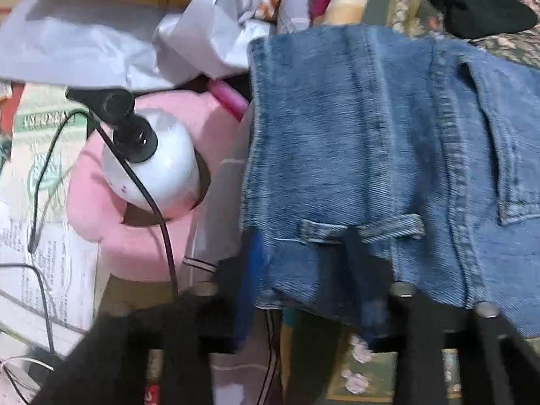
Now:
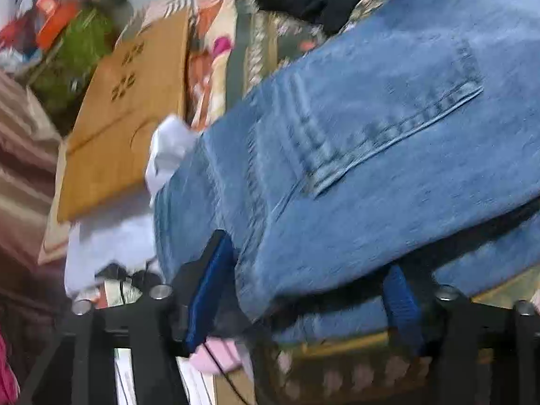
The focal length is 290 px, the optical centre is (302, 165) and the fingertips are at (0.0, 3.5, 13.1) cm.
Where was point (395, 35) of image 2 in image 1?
out of view
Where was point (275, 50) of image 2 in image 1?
[418, 5]
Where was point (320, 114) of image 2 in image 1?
[524, 150]
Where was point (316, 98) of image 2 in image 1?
[520, 131]
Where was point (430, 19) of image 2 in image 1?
out of view
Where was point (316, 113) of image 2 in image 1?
[520, 149]
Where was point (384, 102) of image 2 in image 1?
out of view
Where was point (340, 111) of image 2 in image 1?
[533, 161]
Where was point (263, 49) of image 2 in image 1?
out of view
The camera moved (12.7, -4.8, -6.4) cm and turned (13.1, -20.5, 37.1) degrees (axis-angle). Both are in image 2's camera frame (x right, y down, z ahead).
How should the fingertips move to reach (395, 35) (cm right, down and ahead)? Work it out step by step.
In image 1: out of view, so can't triangulate
Estimated depth ≈ 17.8 cm
Right of the camera ≈ 6.4 cm
Down from the camera ≈ -8.9 cm
Offset = (right, down, depth) - fingertips = (6.4, -8.9, 17.8) - (0.0, 3.5, 13.1) = (6.4, -12.4, 4.7) cm
Between the fingers? no
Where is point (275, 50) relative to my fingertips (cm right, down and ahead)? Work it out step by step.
In image 1: (418, 5)
Lens distortion: noticeable, but triangulation still works here
Without the rotation = (418, 5) rotated by (-13.1, 20.5, -37.1) degrees = (416, -6)
Disparity in x = 416 - 275 = 141 px
Pixels from centre = 416 - 302 = 114 px
Depth = (focal length · move right - pixels from centre · move ahead) / disparity = (290 · 12.7 - 114 · (-6.4)) / 141 = (3683 - (-729.6)) / 141 = 4412.6 / 141 = 31.3 cm
Right of the camera ≈ -3.1 cm
Down from the camera ≈ -13.1 cm
Offset = (right, down, depth) - fingertips = (-3.1, -13.1, 31.3) - (0.0, 3.5, 13.1) = (-3.1, -16.6, 18.2) cm
Between the fingers? no
